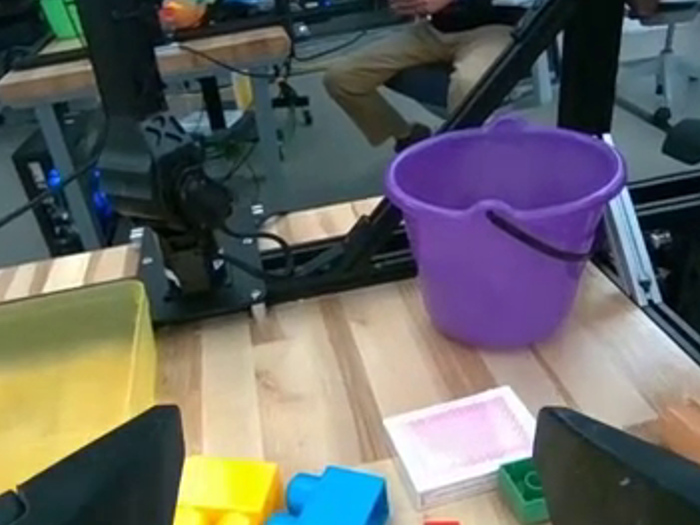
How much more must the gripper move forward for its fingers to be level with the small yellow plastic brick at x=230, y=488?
Roughly 240 millimeters.
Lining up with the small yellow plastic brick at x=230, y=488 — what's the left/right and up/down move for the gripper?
Left by 58 millimeters, down by 171 millimeters.
